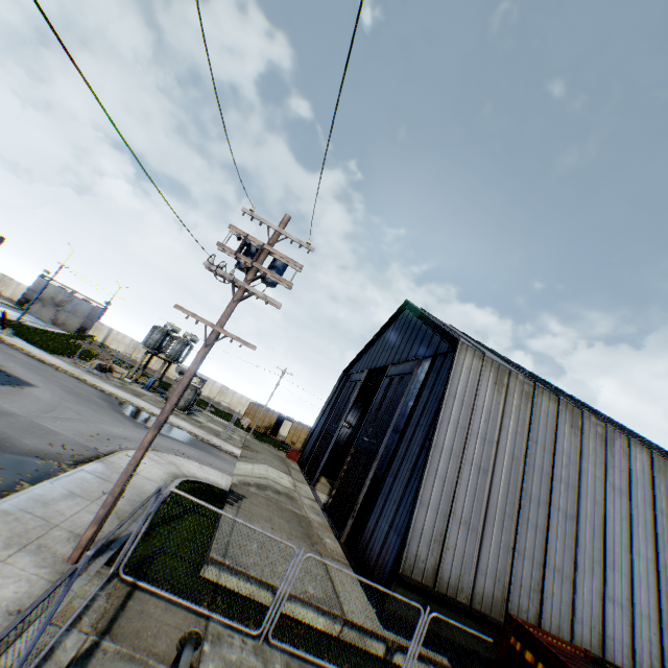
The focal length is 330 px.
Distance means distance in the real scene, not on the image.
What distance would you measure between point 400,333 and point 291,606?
19.4 m

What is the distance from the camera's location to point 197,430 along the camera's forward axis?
93.5 ft

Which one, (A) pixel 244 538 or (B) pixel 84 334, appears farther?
(B) pixel 84 334

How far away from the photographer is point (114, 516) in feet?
32.6

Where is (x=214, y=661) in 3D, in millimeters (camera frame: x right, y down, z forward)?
(-2417, 6617, 6754)

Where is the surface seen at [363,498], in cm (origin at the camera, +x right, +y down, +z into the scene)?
(153, 845, 1717)

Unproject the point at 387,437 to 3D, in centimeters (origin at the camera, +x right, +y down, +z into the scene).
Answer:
(291, 563, 1811)

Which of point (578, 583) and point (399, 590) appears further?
point (578, 583)

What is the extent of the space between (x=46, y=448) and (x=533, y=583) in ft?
61.8

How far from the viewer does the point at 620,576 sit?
13750mm

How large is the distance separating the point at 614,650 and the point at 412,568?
28.9 feet

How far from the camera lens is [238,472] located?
22391 mm

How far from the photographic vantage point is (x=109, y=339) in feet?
174

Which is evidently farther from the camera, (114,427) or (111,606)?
(114,427)

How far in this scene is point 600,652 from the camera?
40.5 feet

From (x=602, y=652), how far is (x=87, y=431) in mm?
23143

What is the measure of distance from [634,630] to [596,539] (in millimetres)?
3133

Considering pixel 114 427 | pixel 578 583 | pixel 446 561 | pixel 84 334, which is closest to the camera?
pixel 446 561

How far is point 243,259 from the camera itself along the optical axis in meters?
9.26

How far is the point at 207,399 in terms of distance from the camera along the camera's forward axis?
5462 centimetres

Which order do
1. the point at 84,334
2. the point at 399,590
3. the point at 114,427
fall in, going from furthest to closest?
1. the point at 84,334
2. the point at 114,427
3. the point at 399,590

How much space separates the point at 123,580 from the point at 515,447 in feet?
47.2

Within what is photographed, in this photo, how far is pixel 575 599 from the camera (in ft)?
41.5
